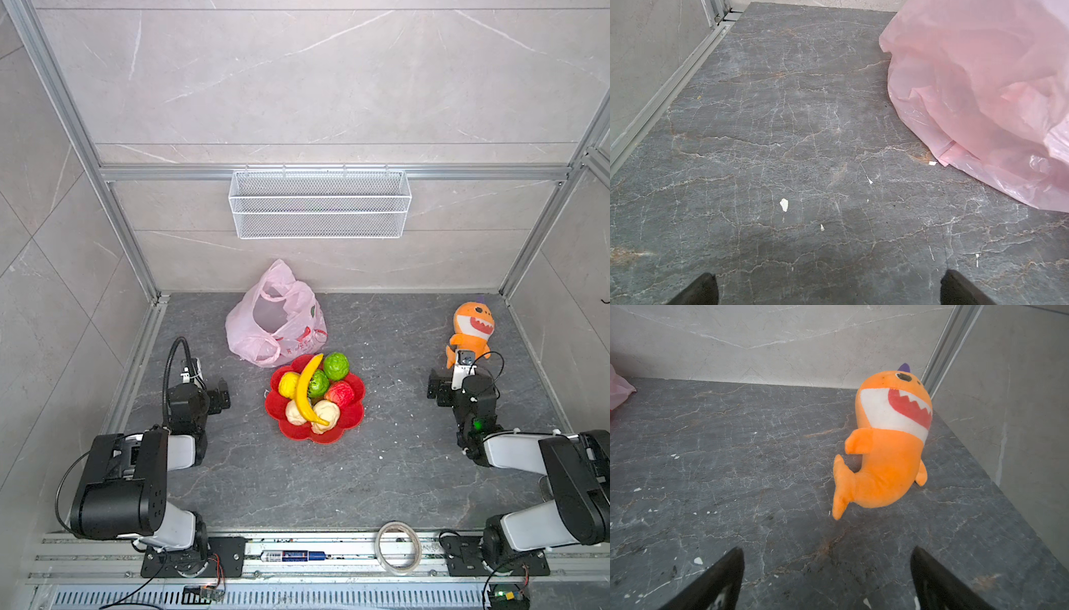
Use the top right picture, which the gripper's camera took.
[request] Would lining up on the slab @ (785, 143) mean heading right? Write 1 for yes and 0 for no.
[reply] 0
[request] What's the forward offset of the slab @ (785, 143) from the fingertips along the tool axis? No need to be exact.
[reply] Approx. 13 cm.
